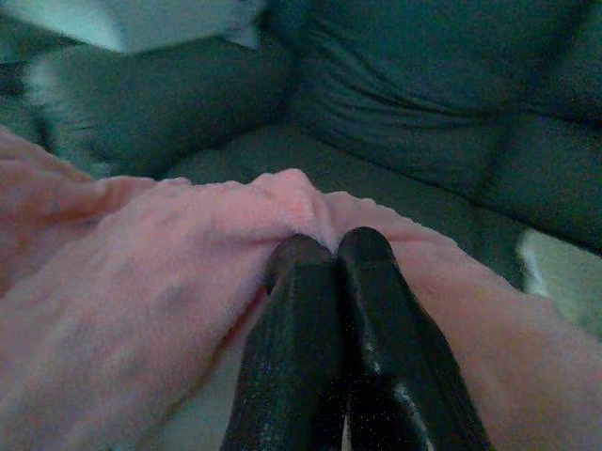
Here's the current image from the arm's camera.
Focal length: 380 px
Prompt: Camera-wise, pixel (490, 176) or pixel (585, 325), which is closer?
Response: pixel (585, 325)

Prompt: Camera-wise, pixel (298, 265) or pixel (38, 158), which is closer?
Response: pixel (298, 265)

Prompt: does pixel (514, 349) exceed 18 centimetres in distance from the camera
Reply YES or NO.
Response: NO

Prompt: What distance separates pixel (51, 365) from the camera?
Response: approx. 8.4 centimetres

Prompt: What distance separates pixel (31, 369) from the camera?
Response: approx. 8.3 centimetres

